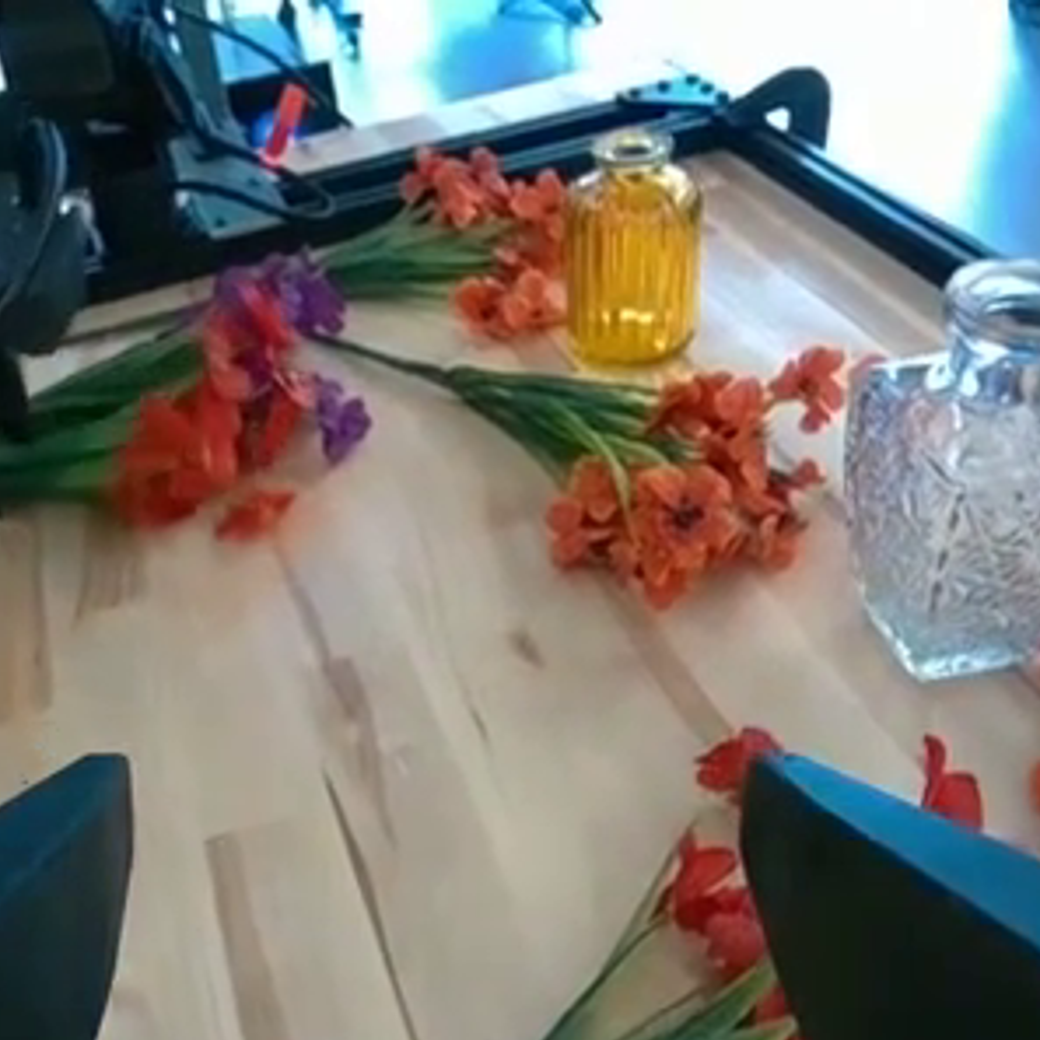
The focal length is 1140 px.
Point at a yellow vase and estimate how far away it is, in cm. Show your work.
Position in the image: (632, 204)
Edges: (633, 131), (633, 362)
Apparent size = 362 - 131 = 231 px
Actual size ≈ 10.2 cm
Depth = focal length · actual size / apparent size = 1140 · 10.2 / 231 = 50.3 cm
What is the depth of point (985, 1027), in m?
0.073
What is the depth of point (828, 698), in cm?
37.9
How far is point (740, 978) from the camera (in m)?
0.265
